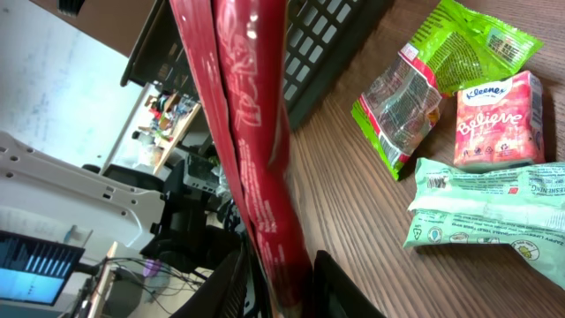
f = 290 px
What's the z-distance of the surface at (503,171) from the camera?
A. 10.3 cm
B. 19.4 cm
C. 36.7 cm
B
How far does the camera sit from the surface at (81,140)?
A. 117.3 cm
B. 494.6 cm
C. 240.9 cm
C
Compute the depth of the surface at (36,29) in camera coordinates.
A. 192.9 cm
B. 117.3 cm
A
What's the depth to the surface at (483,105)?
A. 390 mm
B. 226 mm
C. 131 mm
B
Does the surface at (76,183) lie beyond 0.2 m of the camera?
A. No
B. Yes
B
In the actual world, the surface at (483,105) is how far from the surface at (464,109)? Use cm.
1.4 cm
